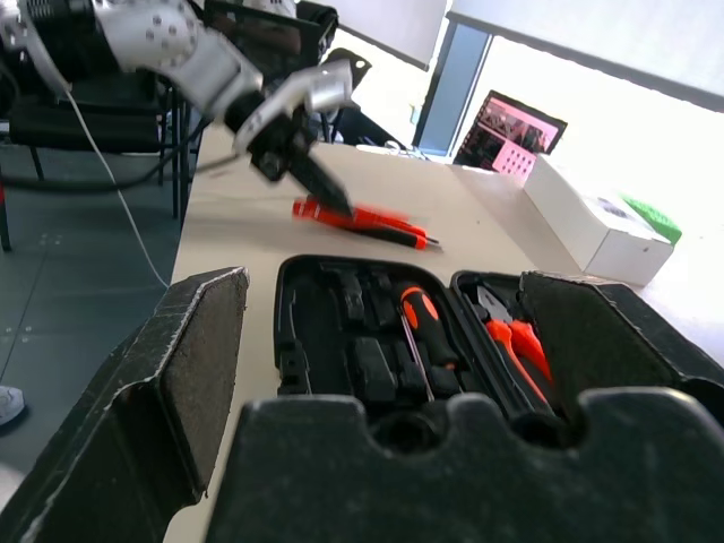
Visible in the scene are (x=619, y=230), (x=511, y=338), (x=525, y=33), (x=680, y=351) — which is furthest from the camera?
(x=525, y=33)

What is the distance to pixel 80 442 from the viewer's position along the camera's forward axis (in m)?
0.05

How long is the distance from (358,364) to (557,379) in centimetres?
21.0

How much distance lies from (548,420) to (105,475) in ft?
0.17

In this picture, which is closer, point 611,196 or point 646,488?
point 646,488

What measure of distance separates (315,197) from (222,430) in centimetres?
36.0

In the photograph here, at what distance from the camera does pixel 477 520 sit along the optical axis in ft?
0.12

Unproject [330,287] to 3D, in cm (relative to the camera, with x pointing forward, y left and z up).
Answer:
(35.9, 1.8, -1.7)

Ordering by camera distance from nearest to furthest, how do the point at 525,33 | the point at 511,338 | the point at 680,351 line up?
the point at 680,351 < the point at 511,338 < the point at 525,33

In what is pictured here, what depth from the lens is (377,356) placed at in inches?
11.70

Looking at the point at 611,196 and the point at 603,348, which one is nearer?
the point at 603,348

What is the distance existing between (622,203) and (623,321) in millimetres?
614

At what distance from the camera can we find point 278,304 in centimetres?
31.2

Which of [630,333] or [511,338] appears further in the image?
[511,338]

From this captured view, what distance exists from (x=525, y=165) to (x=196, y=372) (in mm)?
970

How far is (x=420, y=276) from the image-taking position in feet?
1.25

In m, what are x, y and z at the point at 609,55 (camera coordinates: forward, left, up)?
(0.841, -0.485, 0.399)

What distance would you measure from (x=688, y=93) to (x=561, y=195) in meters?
0.34

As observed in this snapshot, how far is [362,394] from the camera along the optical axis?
27.6 centimetres

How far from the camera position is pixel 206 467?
0.225ft

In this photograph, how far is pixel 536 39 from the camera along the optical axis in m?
1.01

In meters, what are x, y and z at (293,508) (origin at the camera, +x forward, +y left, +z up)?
(0.039, 0.005, -0.021)

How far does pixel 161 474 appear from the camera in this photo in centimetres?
6.1
